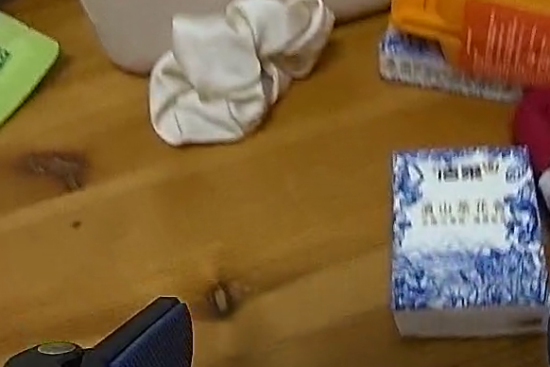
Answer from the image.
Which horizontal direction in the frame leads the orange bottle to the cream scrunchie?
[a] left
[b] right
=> [a] left
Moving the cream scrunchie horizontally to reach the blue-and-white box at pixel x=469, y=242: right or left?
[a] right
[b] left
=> [a] right
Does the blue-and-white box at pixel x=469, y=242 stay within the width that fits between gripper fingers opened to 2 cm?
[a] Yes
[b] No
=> [b] No
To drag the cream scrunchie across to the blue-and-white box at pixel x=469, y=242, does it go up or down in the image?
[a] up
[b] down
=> [b] down
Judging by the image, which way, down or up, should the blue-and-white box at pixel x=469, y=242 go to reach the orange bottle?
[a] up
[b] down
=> [a] up
